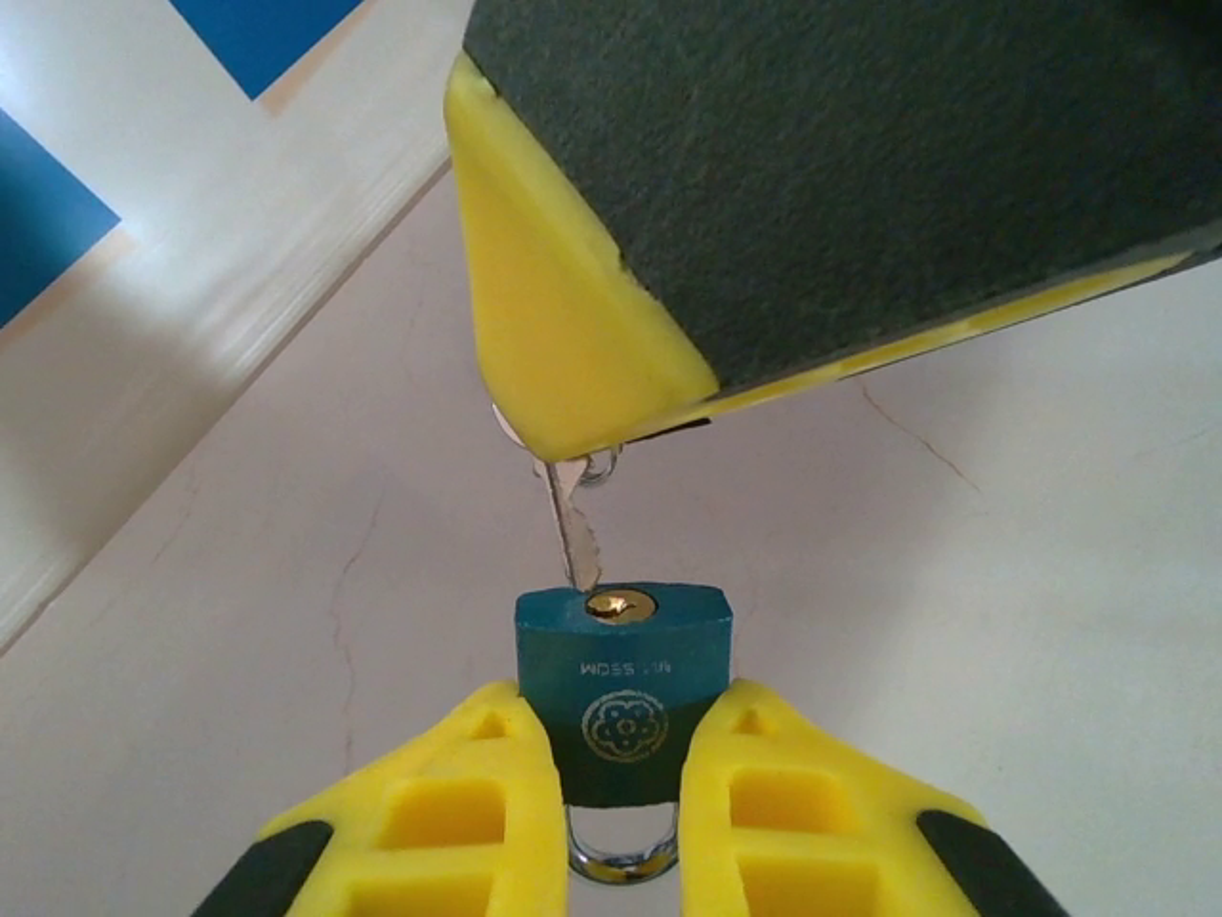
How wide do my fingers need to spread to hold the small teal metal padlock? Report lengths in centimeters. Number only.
2.3
